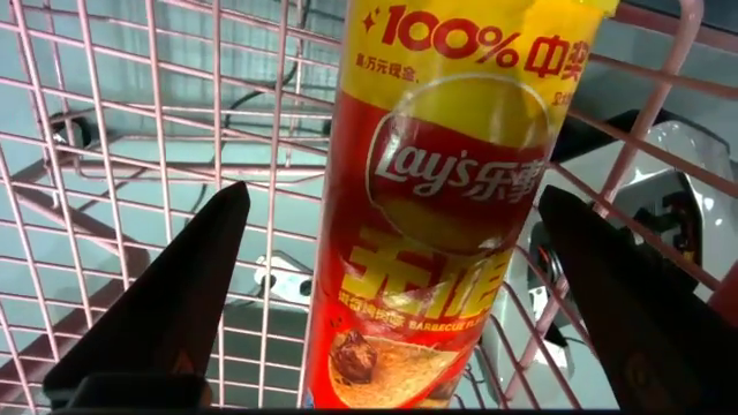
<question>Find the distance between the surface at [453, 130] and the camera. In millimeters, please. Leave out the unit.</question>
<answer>91</answer>
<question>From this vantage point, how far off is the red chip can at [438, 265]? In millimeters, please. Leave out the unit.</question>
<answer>110</answer>
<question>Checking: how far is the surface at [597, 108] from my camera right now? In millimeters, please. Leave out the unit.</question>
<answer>799</answer>
